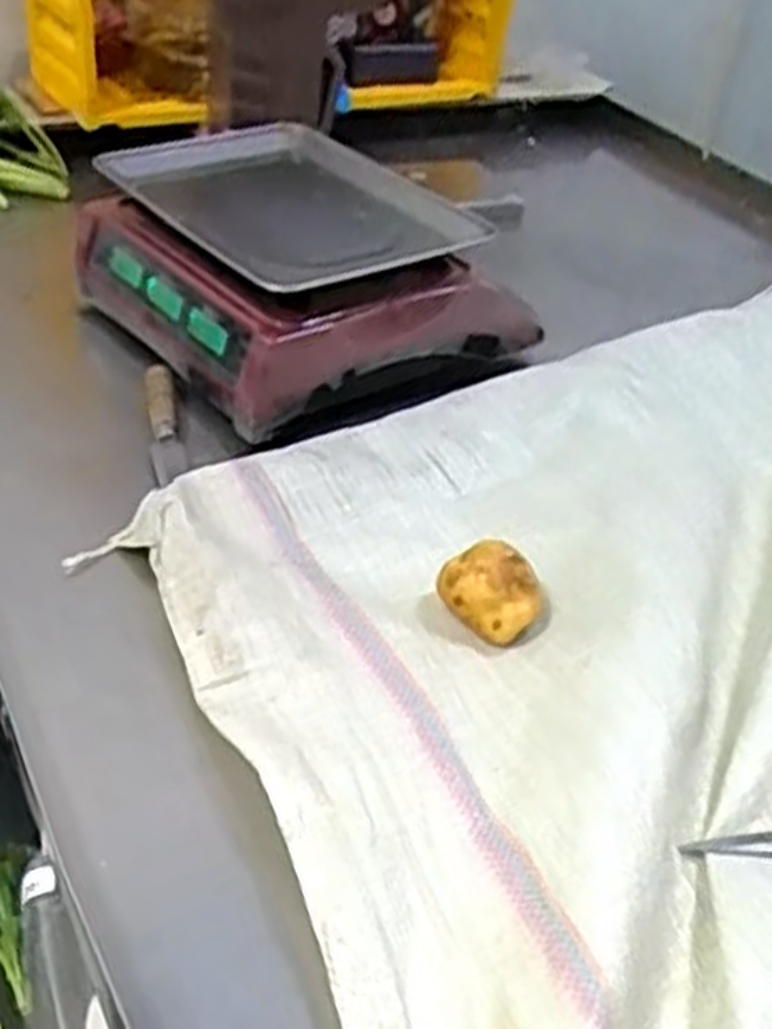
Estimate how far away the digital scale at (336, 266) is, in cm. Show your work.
Endpoints: (83, 300), (526, 303)
True size ≈ 40.2 cm
Size in pixels = √((526 − 83)² + (303 − 300)²) = 443 px
Focal length ≈ 1100 px
Distance = focal length × true size / size in pixels = 1100 × 40.2 / 443 = 99.8 cm
